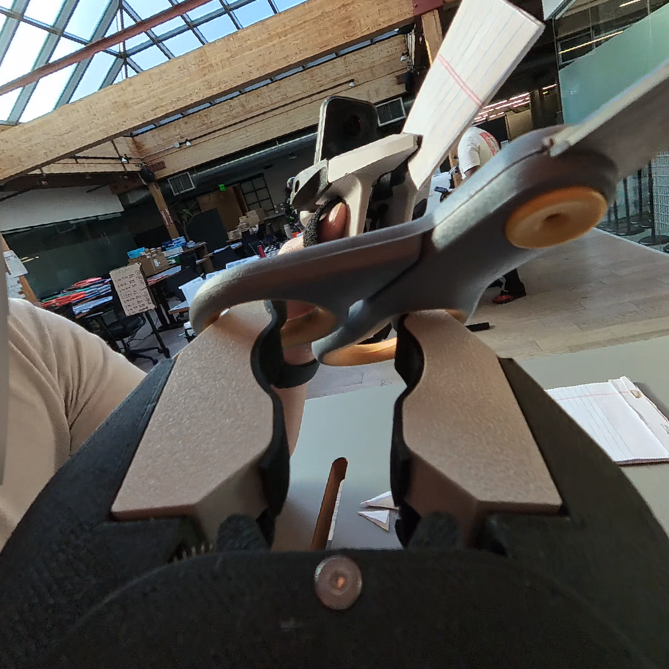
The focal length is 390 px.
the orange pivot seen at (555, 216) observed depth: 7.6 cm
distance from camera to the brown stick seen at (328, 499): 43.8 cm
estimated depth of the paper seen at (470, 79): 13.7 cm
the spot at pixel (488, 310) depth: 329.1 cm
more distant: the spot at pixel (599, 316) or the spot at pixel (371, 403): The spot at pixel (599, 316)
